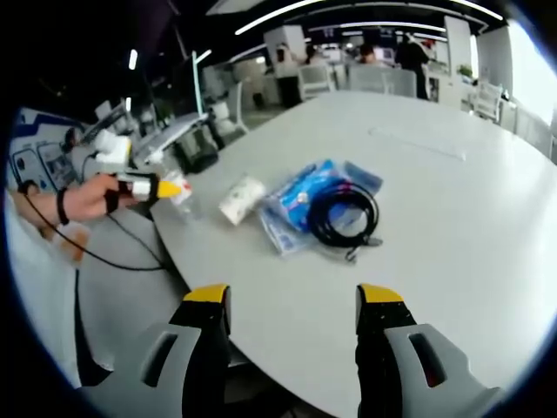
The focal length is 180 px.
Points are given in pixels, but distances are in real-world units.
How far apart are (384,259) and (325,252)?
0.275ft

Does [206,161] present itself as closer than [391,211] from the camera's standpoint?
No

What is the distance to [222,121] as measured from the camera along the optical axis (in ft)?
5.711

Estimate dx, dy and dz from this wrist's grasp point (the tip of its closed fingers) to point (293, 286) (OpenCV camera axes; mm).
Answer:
(-3, 51, 95)

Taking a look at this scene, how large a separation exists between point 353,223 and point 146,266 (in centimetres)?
38.7

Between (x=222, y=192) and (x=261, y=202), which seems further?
(x=222, y=192)

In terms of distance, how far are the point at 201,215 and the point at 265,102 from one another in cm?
414.2

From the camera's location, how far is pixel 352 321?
0.562 ft

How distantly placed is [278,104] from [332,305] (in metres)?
4.123

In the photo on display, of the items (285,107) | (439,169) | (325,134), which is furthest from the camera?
(285,107)

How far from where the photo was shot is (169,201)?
468 millimetres

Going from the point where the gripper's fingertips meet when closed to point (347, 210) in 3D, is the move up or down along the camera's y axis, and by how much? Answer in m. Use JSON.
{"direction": "up", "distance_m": 0.046}

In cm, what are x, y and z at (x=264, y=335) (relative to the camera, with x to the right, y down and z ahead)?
(-2.8, 15.8, 18.1)

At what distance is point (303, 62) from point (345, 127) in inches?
111.65

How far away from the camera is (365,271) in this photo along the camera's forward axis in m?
0.212

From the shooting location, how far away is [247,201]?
0.307 meters

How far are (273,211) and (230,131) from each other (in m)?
1.575

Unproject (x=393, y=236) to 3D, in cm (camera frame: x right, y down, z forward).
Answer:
(15.5, 4.6, 23.5)

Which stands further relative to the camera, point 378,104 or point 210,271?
point 378,104

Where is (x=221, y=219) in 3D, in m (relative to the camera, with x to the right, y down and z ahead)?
(-0.131, 0.029, 0.352)

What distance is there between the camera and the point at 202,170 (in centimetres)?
53.3

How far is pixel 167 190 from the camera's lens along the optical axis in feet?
0.917

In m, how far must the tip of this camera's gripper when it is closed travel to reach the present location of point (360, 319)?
0.058

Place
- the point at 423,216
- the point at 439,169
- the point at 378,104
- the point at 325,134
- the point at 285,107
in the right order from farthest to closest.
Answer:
1. the point at 285,107
2. the point at 378,104
3. the point at 325,134
4. the point at 439,169
5. the point at 423,216

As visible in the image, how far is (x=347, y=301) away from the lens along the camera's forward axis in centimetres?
19.0

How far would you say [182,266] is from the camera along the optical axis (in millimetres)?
284

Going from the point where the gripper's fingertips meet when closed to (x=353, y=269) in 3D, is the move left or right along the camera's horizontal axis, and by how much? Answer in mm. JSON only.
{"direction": "right", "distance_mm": 75}
